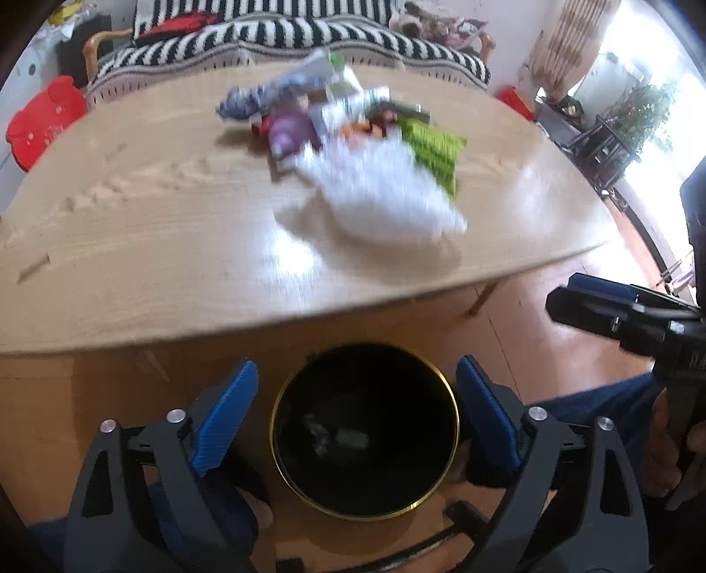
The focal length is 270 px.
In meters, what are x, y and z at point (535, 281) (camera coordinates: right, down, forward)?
(0.661, -0.017, 0.827)

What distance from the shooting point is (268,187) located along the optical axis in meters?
0.203

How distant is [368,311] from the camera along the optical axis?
17.6 cm

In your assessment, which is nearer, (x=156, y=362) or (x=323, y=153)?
(x=323, y=153)

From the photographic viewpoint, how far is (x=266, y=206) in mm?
192

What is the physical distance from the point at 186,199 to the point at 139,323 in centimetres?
10.9

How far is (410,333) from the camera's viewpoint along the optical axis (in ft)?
2.113

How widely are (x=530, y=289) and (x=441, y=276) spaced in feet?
2.701

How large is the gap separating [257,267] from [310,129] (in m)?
0.129

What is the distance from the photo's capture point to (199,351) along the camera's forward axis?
1.727ft

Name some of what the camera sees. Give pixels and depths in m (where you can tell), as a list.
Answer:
- white plastic bag (383,194): 0.161 m
- wooden table (132,228): 0.161 m
- striped sofa (264,40)
- red stool (41,119)
- green snack bag (434,150): 0.209 m

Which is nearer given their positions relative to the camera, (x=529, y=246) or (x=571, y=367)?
(x=529, y=246)

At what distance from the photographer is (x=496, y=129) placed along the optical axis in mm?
392

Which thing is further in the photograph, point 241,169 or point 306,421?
point 306,421

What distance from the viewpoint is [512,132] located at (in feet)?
1.358

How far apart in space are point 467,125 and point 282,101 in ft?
1.030

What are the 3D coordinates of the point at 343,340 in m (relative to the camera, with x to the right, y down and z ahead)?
(-0.025, 0.122, 0.607)

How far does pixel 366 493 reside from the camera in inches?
12.05
